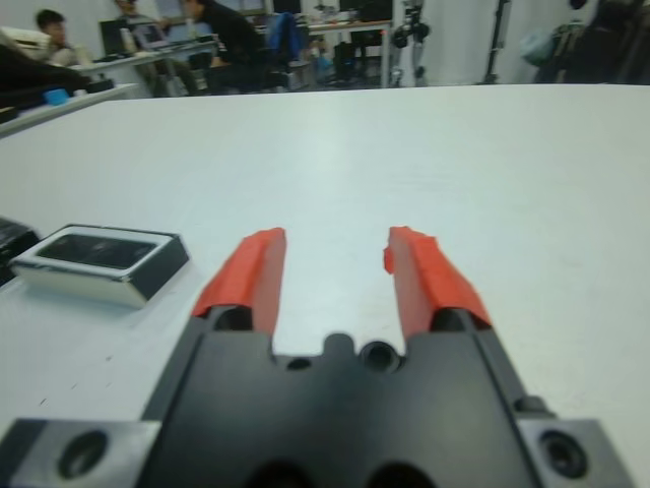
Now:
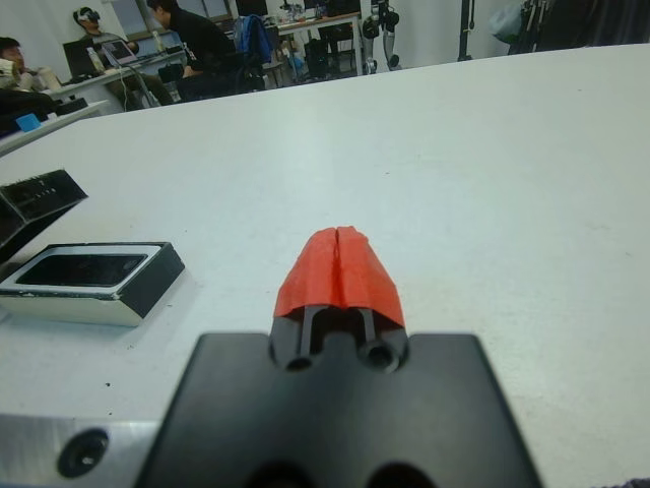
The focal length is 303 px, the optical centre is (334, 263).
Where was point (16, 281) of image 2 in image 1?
[35, 254]
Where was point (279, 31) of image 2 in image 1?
[310, 30]
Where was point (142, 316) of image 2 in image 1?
[147, 300]
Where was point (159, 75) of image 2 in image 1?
[189, 62]
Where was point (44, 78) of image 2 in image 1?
[76, 54]
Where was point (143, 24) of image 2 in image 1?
[179, 10]
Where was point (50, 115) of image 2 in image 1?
[78, 91]
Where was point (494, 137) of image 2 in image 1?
[498, 166]
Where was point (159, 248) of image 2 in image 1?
[170, 238]
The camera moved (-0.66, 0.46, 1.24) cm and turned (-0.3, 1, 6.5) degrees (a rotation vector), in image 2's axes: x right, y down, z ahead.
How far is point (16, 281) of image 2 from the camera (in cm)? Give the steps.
In image 1: (35, 254)
Lens distortion: too large to triangulate
Depth by eye ≈ 18.3 cm
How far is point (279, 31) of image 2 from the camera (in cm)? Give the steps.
In image 1: (310, 30)
Lens distortion: small
Without the rotation = (310, 30) rotated by (0.3, -1, -6.5) degrees = (278, 31)
Disparity in x = 278 - 279 = -1 px, too small to triangulate
Depth by eye ≈ 222.6 cm
